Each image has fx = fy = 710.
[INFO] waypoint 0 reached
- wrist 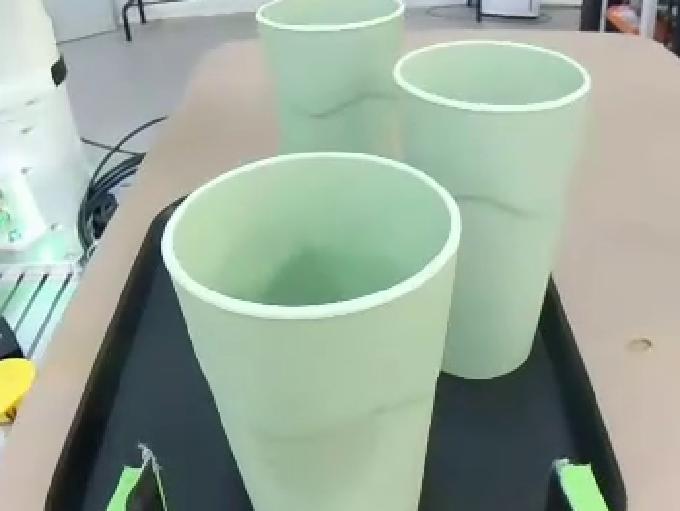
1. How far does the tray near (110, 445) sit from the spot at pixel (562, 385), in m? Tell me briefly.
It's about 0.235 m.
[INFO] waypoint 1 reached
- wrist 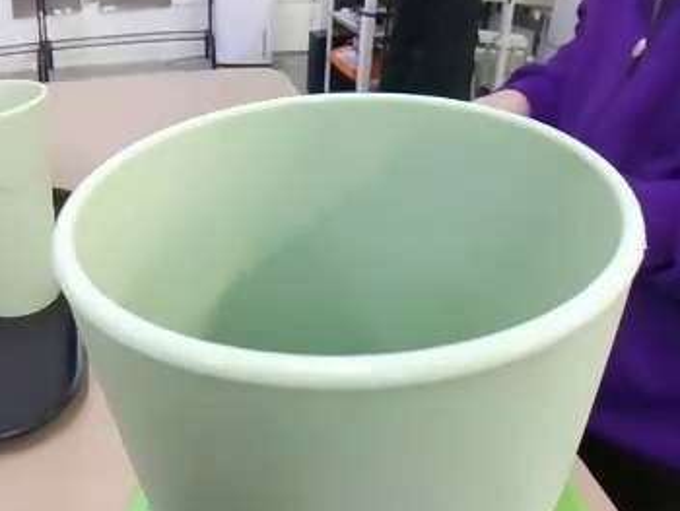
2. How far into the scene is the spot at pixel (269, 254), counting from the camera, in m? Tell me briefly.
The spot at pixel (269, 254) sits about 0.133 m away.
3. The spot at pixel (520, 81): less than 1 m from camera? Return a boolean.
true
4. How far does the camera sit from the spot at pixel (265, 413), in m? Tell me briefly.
It's about 0.066 m away.
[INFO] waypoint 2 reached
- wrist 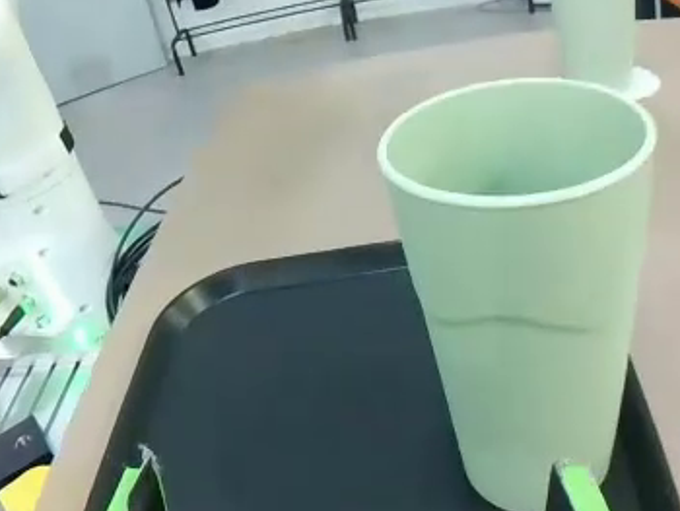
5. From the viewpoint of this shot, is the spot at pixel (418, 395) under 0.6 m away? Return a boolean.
true
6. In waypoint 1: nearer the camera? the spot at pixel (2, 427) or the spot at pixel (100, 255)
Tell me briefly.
The spot at pixel (100, 255) is closer.
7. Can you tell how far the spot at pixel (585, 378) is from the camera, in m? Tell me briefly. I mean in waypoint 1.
That's 0.077 m.
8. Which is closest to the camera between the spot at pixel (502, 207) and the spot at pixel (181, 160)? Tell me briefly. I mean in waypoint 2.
The nearer one is the spot at pixel (502, 207).
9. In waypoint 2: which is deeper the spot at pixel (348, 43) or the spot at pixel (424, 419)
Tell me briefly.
It would be the spot at pixel (348, 43).
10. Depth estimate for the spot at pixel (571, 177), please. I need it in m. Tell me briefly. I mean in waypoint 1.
0.102 m, roughly.
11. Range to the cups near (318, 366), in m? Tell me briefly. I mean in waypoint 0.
Around 0.182 m.
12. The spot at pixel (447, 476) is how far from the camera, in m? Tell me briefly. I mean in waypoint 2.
About 0.296 m from the camera.
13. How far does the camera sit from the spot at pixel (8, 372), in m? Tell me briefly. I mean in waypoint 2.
Depth: 0.680 m.
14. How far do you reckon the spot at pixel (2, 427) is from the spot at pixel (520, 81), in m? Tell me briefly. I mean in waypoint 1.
They're about 0.556 m apart.
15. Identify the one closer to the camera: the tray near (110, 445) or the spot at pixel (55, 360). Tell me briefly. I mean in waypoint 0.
The tray near (110, 445).
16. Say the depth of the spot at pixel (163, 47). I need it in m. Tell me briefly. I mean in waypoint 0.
It's roughly 3.594 m from the lens.
